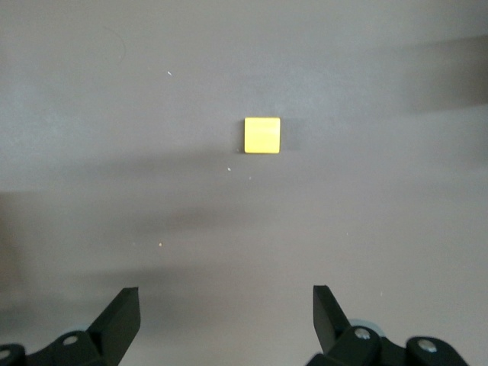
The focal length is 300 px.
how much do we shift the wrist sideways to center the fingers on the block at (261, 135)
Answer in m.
0.036 m right
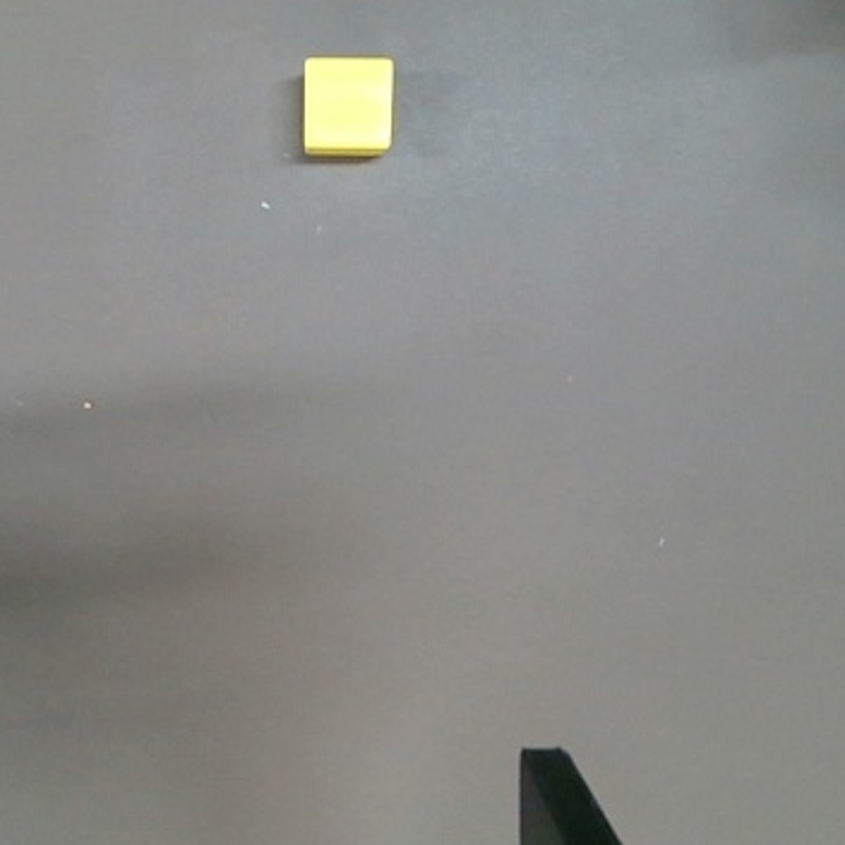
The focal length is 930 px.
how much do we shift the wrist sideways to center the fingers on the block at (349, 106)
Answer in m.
0.038 m right
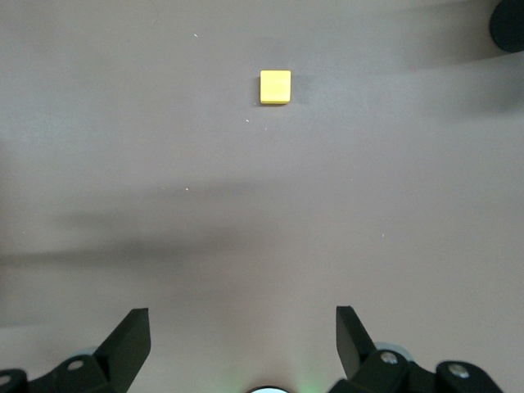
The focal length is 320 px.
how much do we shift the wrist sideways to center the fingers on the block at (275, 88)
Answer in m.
0.033 m right
